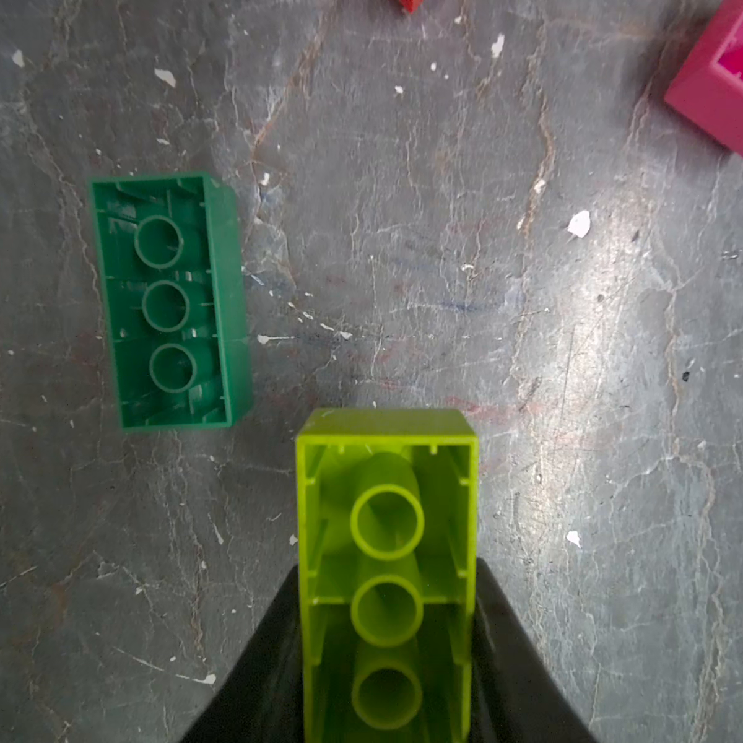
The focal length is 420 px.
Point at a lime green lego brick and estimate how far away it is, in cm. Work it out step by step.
Position in the image: (391, 677)
Edges: (299, 576), (474, 576)
Size in pixels = 474 - 299 = 175 px
Physical size: about 2.8 cm
Distance from the camera = focal length * physical size / size in pixels = 420 * 2.8 / 175 = 6.7 cm
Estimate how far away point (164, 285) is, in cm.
11.2
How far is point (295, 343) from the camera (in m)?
0.135
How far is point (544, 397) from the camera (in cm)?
13.6
